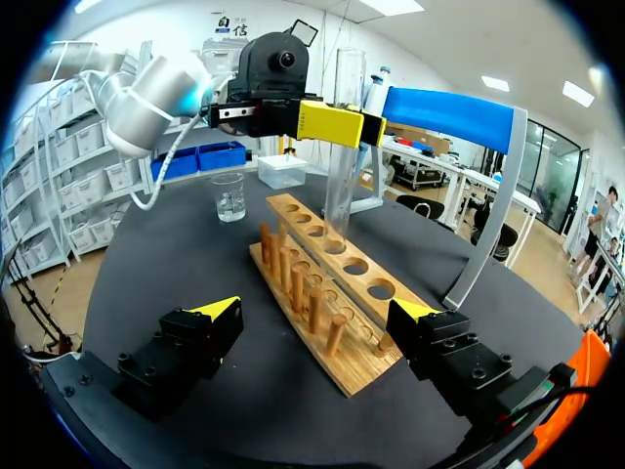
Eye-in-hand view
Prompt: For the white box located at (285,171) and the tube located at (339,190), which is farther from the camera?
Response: The white box

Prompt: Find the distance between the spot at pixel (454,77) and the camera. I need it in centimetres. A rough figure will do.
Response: 306 centimetres

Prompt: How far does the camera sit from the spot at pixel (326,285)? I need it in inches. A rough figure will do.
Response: 10 inches

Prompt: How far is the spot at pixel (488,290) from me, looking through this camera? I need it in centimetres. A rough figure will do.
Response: 24 centimetres

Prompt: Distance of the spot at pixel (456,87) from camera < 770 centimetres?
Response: Yes

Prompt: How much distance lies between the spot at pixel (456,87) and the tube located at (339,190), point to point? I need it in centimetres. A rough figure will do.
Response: 642 centimetres

